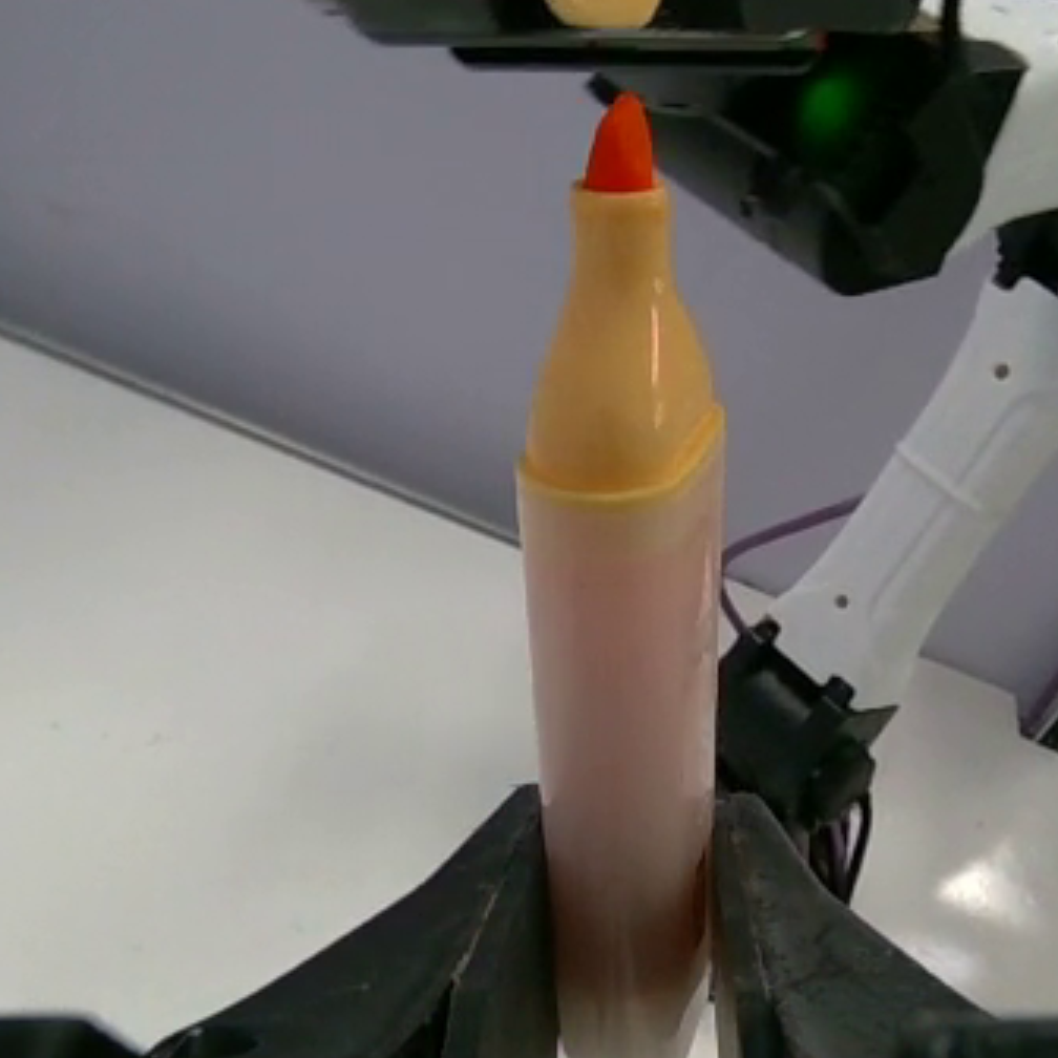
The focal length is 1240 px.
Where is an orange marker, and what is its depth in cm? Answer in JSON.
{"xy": [625, 451], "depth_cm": 10.1}
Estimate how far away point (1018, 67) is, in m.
0.300
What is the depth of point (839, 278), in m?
0.292
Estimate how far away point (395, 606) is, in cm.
74.1
